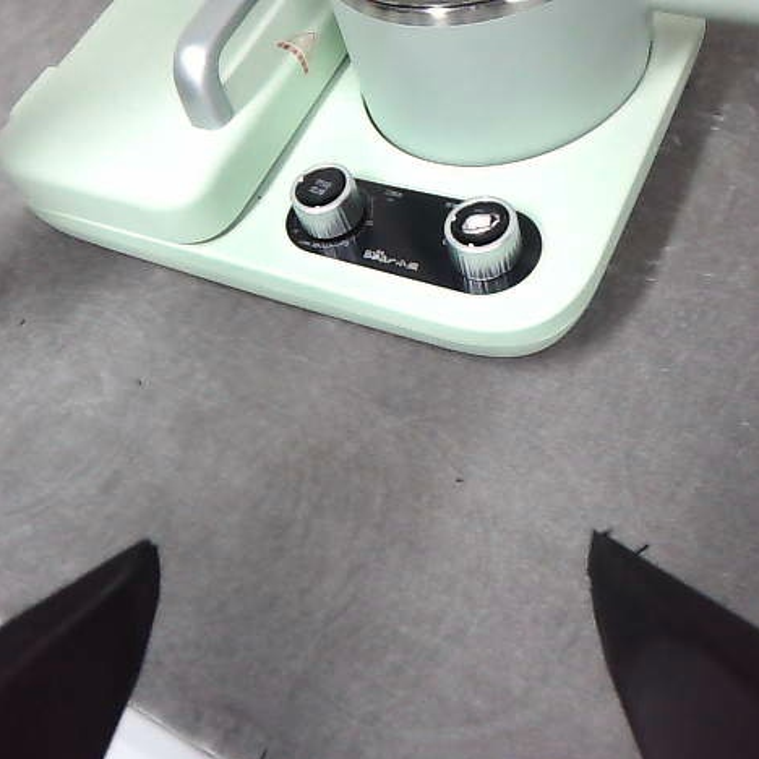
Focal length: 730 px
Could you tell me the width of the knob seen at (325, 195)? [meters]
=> 0.033 meters
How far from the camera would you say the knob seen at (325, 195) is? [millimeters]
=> 357 millimeters
